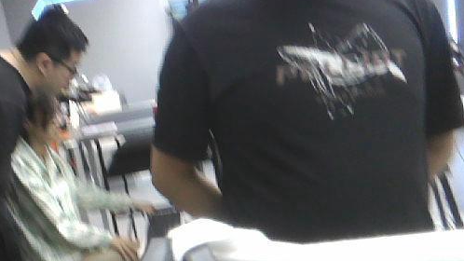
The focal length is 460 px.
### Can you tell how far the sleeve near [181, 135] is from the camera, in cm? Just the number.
68.7

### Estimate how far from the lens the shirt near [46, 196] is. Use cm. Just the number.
138.8

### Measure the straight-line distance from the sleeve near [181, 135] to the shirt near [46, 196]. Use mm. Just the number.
821

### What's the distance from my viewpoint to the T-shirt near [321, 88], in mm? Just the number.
608

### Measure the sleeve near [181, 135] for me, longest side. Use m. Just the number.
0.171

